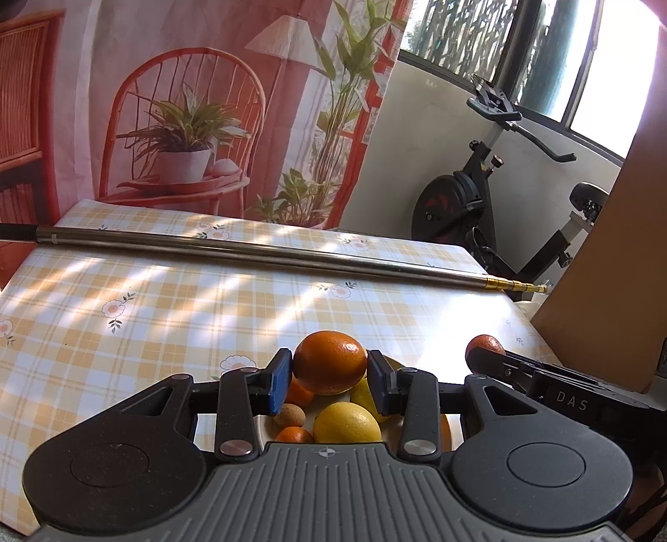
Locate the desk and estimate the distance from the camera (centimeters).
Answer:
[167,317], 33.4 centimeters

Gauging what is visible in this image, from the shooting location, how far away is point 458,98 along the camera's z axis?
1.327m

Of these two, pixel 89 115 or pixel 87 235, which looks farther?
pixel 89 115

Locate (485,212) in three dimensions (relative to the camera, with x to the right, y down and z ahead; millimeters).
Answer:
(650, -289, 1150)

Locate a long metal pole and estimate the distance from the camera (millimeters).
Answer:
(259, 253), 453 millimeters

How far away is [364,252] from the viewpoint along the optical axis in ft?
1.922

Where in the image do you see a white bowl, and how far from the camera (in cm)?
(265, 430), 24.8 cm

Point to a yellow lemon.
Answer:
(347, 423)

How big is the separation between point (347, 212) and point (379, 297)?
1.221m

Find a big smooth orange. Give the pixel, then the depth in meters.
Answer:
(330,362), 0.134 meters

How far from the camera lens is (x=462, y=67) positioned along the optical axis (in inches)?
51.81

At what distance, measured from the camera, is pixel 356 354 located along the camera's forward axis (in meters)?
0.139

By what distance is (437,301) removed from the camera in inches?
20.32

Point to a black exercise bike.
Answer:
(471, 196)

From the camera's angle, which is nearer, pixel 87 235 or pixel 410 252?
pixel 87 235

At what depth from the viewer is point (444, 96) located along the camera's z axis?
131.9 centimetres

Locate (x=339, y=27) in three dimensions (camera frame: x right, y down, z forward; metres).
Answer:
(0.032, -0.716, 0.663)

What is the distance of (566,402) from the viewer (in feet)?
0.441

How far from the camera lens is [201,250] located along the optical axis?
0.427 metres

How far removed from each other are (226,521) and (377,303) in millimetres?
437

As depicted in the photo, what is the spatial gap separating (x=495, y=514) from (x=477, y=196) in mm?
1349

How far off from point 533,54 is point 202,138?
1.840 m

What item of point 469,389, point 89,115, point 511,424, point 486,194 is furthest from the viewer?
point 486,194
